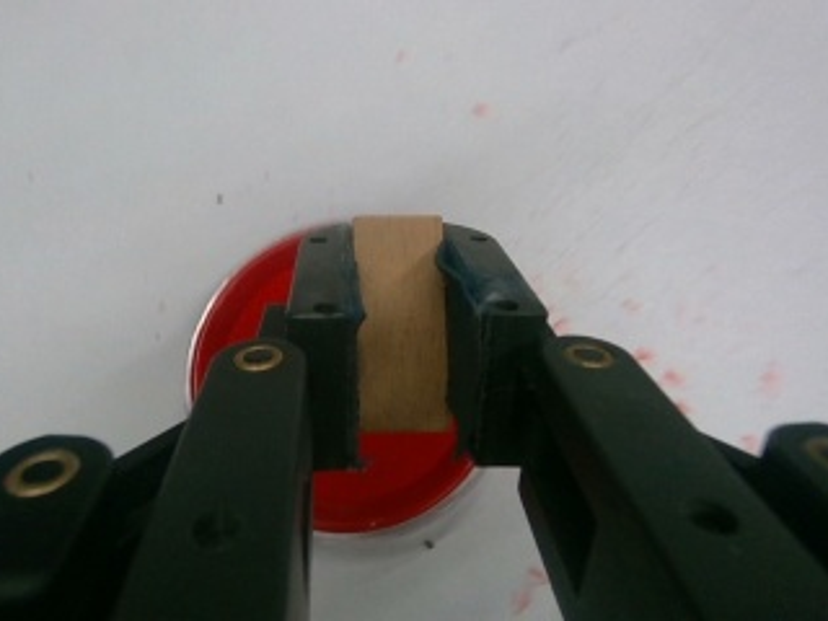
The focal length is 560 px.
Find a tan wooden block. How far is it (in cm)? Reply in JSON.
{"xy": [402, 316], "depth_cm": 10.3}
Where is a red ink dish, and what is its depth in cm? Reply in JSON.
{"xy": [244, 316], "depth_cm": 14.6}
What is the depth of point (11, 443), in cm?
14.8
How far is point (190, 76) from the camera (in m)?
0.183
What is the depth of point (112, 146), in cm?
17.6
